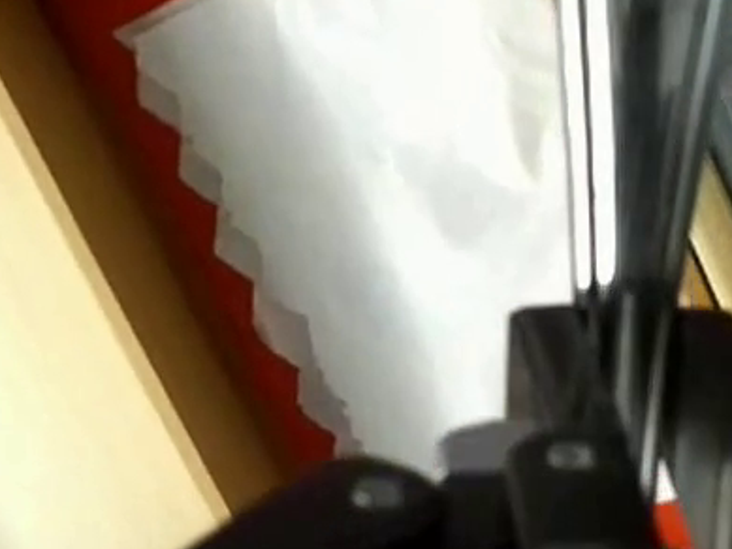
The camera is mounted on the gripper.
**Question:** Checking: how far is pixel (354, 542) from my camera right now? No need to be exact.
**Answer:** Approx. 11 cm

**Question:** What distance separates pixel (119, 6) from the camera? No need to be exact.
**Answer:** Approx. 41 cm

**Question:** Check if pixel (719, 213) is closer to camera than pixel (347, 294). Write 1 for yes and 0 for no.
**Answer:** 1

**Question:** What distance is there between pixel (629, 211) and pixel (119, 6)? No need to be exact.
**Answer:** Approx. 28 cm

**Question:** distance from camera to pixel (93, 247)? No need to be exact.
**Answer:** Approx. 38 cm

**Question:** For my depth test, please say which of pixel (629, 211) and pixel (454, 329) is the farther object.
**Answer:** Pixel (454, 329)

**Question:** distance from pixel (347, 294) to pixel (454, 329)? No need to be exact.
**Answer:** Approx. 3 cm

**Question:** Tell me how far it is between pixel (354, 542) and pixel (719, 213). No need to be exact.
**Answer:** Approx. 25 cm

